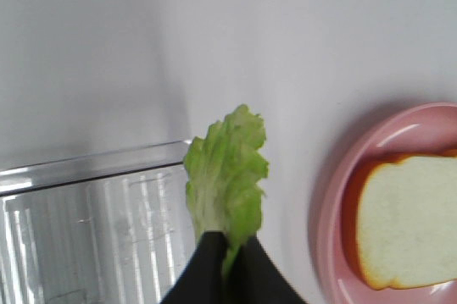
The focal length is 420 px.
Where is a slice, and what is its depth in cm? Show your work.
Position in the image: (424, 218)
Edges: (417, 155), (434, 283)
Size in pixels = √((434 − 417)² + (283 − 155)²) = 129 px
Physical size ≈ 10.1 cm
Depth = focal length × physical size ÷ size in pixels = 420 × 10.1 ÷ 129 = 32.9 cm
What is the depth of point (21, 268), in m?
0.249
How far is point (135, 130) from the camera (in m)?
0.269
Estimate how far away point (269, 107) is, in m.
0.302
